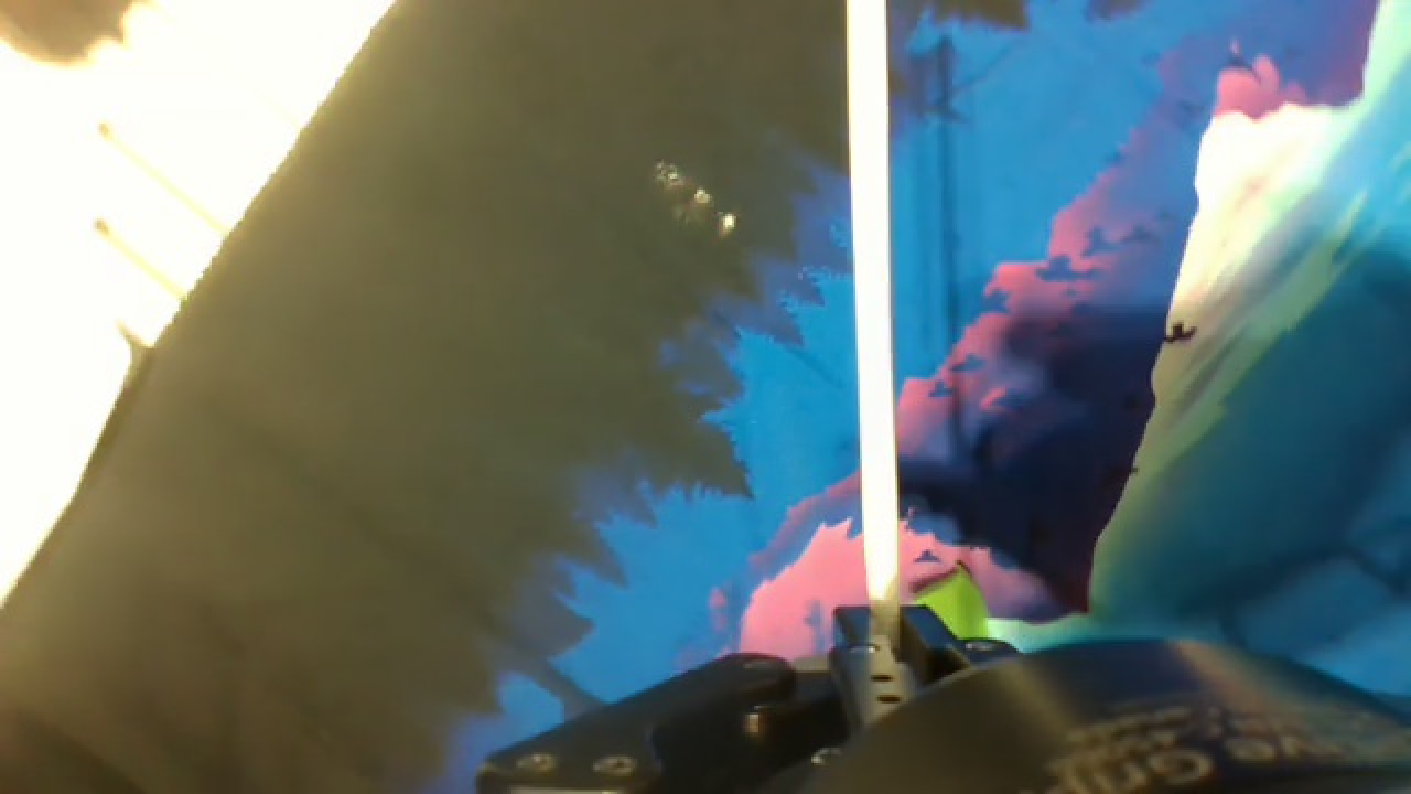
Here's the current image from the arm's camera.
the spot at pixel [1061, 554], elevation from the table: 0 cm.
